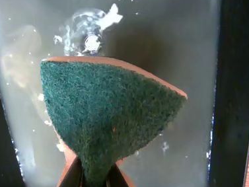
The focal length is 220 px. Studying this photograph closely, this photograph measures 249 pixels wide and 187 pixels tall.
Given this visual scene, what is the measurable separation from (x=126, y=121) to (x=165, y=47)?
9.0 cm

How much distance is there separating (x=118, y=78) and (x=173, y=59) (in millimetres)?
90

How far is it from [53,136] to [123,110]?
12.8 centimetres

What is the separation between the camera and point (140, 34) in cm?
15.2

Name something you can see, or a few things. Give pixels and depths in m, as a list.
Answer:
- folded green-faced sponge (105, 111): 0.078 m

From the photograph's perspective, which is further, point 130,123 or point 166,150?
point 166,150

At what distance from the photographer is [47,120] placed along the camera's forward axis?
180 mm

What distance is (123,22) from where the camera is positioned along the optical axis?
14.9cm

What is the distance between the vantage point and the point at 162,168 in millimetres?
191

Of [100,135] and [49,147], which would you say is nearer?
[100,135]

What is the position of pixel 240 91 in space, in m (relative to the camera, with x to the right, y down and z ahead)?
(0.066, -0.001, 0.135)

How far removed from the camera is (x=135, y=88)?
0.258 ft

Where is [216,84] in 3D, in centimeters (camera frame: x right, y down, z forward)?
(6.4, -0.6, 16.1)

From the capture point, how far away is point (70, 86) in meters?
0.077

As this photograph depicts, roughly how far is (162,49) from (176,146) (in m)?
0.080

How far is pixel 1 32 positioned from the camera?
0.504ft

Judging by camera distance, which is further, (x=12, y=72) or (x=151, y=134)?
(x=12, y=72)

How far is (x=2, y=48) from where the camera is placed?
158mm
